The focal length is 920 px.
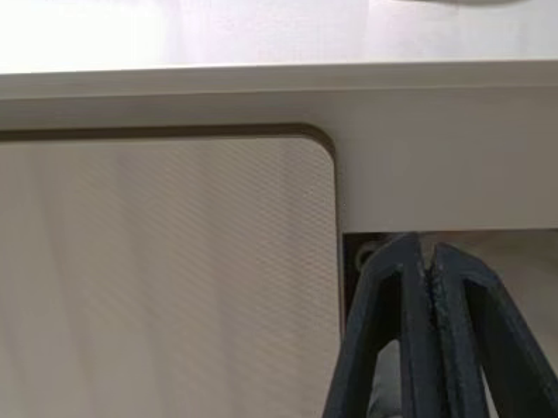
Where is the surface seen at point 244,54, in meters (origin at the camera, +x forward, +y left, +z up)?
(0.486, 0.016, 0.079)

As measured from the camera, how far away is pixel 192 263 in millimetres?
532

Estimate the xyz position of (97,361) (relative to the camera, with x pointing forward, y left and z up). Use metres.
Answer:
(0.575, 0.111, -0.095)

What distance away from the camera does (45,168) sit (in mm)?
502

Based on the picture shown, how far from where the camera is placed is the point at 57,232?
0.524 metres

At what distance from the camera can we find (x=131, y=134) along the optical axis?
0.495 meters

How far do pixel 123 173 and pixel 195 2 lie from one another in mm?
119

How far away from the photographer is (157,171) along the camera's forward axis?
49.9 centimetres

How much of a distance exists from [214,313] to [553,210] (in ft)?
0.675

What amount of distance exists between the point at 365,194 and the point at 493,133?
0.078 metres

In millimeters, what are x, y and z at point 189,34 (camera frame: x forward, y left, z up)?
(513, 46, 93)

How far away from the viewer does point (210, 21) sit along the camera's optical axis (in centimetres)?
52.7

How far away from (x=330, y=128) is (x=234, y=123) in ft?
0.166

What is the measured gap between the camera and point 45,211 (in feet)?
1.696

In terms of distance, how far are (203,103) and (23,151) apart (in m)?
0.098

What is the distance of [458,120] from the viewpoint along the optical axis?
48.5 cm

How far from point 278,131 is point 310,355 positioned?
0.498ft

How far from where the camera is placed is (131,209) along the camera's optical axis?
513mm
